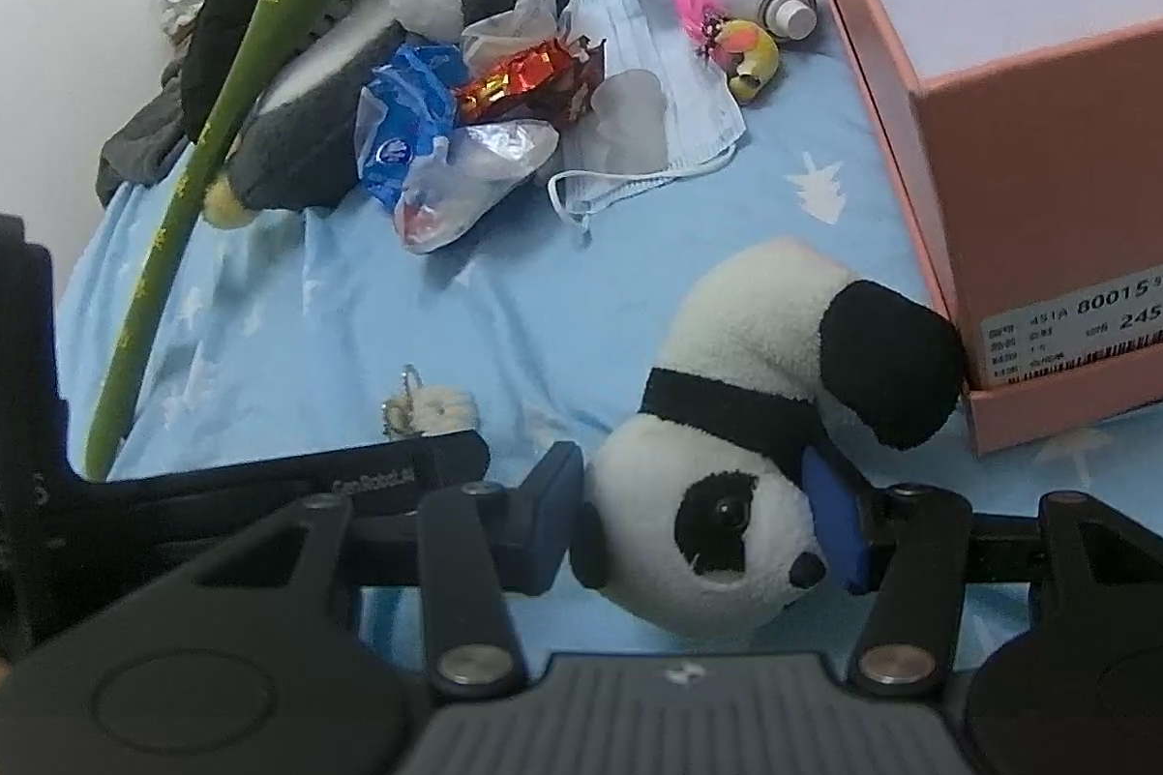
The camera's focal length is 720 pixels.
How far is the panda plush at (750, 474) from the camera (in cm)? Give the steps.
Actual size ~ 8.1 cm
Edges: (662, 628), (862, 279)
Size in the image = sqrt((862 - 662)**2 + (628 - 279)**2) = 402 px
Depth = focal length * actual size / size in the image = 720 * 8.1 / 402 = 14.5 cm
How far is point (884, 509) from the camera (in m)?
0.10
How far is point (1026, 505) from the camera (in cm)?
16.7
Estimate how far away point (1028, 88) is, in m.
0.10
